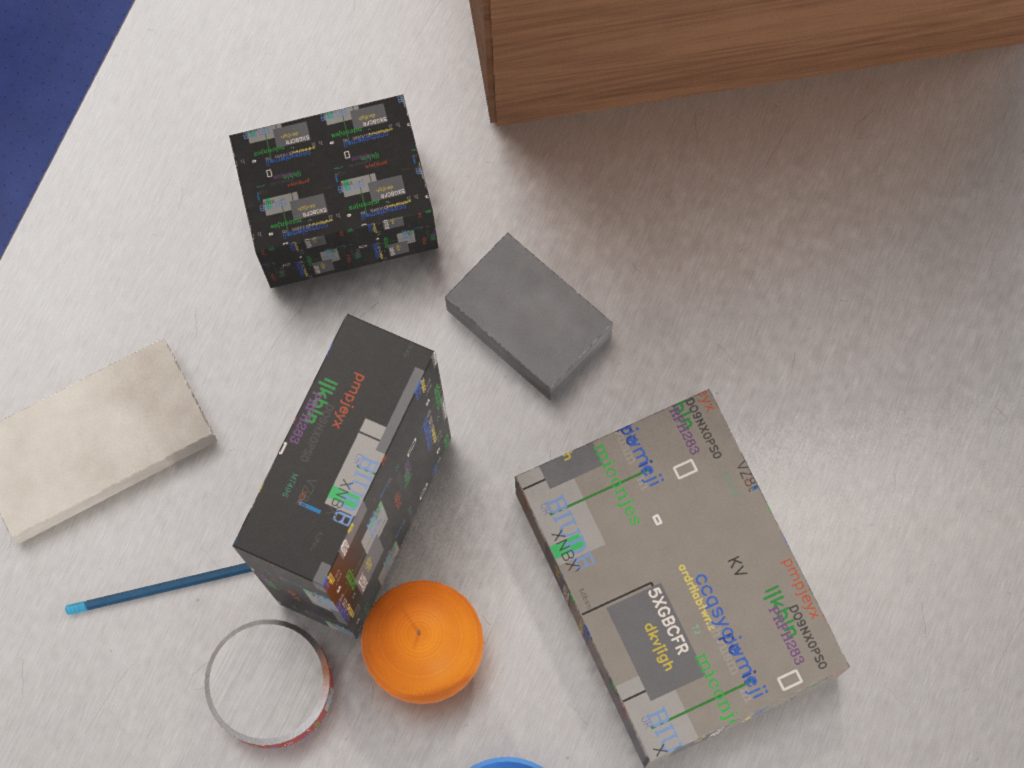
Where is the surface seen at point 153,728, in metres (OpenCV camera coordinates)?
(-0.247, 0.237, 1.346)

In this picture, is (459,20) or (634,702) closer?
(634,702)

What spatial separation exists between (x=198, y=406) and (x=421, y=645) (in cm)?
24.7

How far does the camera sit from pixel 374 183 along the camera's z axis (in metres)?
1.366

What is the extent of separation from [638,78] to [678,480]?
0.303 meters

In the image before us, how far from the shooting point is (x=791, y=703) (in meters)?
1.345

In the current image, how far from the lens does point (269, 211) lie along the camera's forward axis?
1362 millimetres

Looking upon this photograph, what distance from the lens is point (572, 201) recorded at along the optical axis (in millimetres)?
1445

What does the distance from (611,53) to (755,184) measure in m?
0.158

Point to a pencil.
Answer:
[157, 588]

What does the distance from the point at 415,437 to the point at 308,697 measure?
20.5 centimetres

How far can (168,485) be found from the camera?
4.567 feet

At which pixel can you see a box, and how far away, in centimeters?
(679,577), 131.0 centimeters

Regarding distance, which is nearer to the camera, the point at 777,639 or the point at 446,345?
the point at 777,639

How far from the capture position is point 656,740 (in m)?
1.282

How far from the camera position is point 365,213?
1360 mm

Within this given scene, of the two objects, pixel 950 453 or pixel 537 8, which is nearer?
pixel 537 8

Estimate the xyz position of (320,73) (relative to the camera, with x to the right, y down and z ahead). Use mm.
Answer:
(-145, -235, 1476)

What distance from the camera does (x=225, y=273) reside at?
56.46 inches
